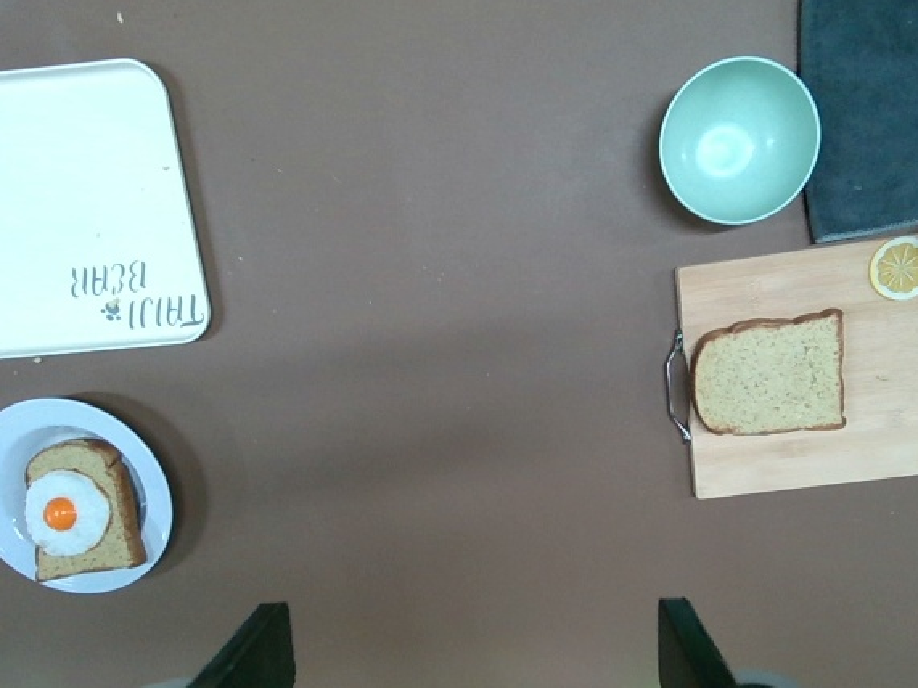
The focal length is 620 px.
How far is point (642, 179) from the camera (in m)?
0.578
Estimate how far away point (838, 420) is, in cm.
60.7
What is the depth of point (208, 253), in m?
0.614
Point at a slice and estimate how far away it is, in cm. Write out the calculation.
Location: (766, 373)
Endpoints: (691, 378), (842, 368)
Span in the image = √((842 − 691)² + (378 − 368)²) = 151 px
Real span ≈ 14.0 cm
Distance from the camera = focal length × real span ÷ span in the image = 620 × 14.0 ÷ 151 = 57.5 cm
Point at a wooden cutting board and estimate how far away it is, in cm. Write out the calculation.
Location: (891, 336)
Endpoints: (845, 243), (871, 480)
Span in the image = √((871 − 845)² + (480 − 243)²) = 238 px
Real span ≈ 23.7 cm
Distance from the camera = focal length × real span ÷ span in the image = 620 × 23.7 ÷ 238 = 61.7 cm
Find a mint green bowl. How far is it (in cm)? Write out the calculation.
Location: (741, 131)
Endpoints: (684, 85), (795, 195)
Span in the image = √((795 − 684)² + (195 − 85)²) = 156 px
Real span ≈ 13.3 cm
Distance from the camera = focal length × real span ÷ span in the image = 620 × 13.3 ÷ 156 = 52.9 cm
